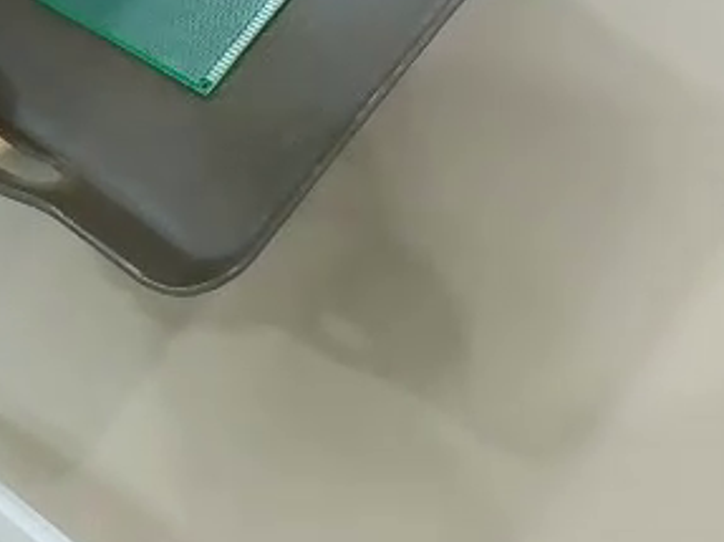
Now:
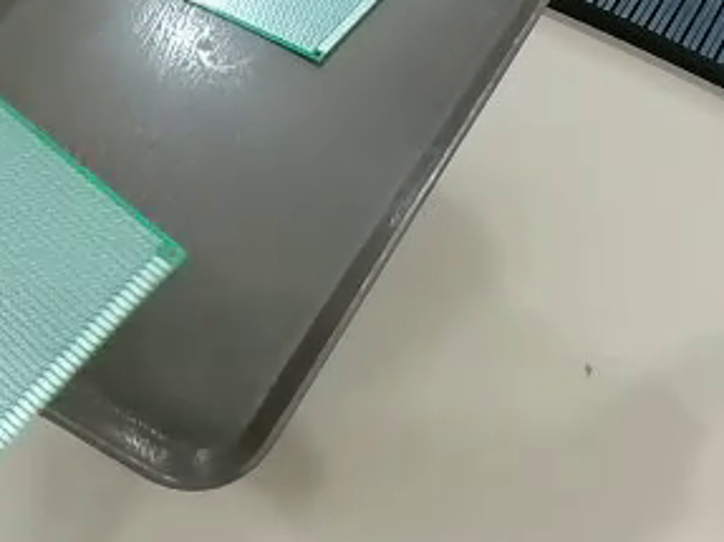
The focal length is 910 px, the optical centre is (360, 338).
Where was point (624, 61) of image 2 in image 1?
out of view
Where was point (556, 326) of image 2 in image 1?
[702, 139]
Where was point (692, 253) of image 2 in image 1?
out of view
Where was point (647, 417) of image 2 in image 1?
out of view
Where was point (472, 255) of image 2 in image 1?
[611, 51]
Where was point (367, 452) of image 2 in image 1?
[473, 265]
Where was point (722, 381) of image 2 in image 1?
out of view
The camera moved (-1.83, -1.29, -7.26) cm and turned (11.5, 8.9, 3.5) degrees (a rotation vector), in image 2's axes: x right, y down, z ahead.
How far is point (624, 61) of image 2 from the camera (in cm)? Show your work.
Match in image 1: out of view, so can't triangulate
Estimated depth ≈ 70.3 cm
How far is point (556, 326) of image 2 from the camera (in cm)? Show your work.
Match in image 1: (702, 139)
Lens distortion: too large to triangulate
Estimated depth ≈ 59.2 cm
